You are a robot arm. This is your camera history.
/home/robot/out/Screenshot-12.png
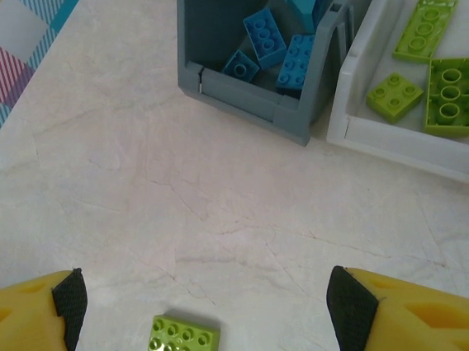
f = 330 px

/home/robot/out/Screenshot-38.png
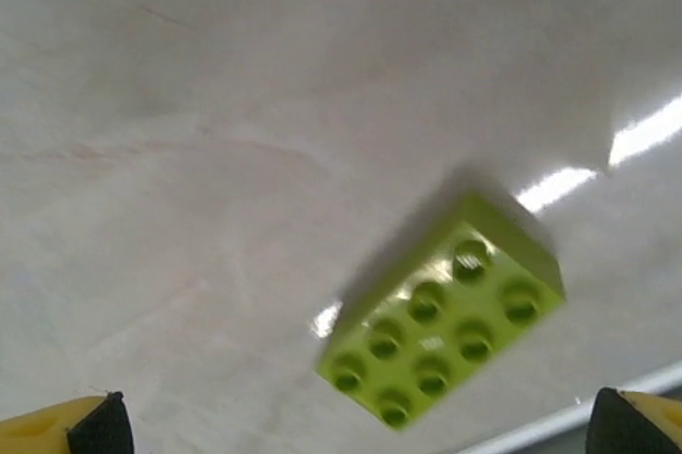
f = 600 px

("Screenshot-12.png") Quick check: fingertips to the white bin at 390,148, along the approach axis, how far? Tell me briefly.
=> Approximately 16.9 cm.
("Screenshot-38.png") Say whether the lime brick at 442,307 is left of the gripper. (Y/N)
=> N
